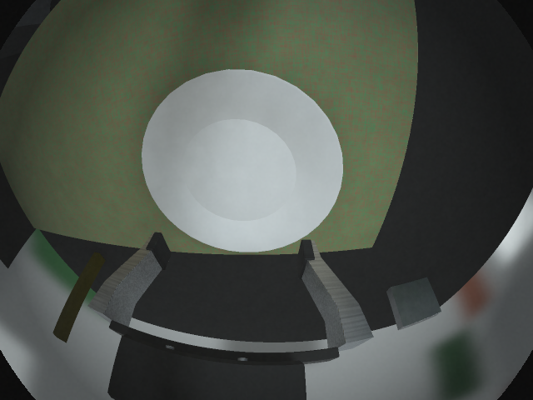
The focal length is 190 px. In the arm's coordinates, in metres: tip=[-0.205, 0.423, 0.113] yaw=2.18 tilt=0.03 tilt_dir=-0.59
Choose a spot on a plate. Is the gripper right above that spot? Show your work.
Plate: at (242, 161)
Where the gripper would land: (246, 174)
Error right in the image ≈ -0.004 m
Error up in the image ≈ 0.017 m
Image right, in the arm's axes = (cos(yaw), sin(yaw)) = (cos(2.18), sin(2.18)) = (-0.572, 0.820)
Image up, in the arm's axes = (-sin(yaw), cos(yaw)) = (-0.820, -0.572)
Move = error right × image right + error up × image up = -0.004 × (-0.572, 0.820) + 0.017 × (-0.820, -0.572) = (-0.012, -0.013) m
Target = tip + move = (-0.205, 0.423) + (-0.012, -0.013) = (-0.217, 0.410) m
Length of the move = √((-0.012)² + (-0.013)²) = 0.018 m
Lined up (within 0.02 m)? 0.018 < 0.02, so yes
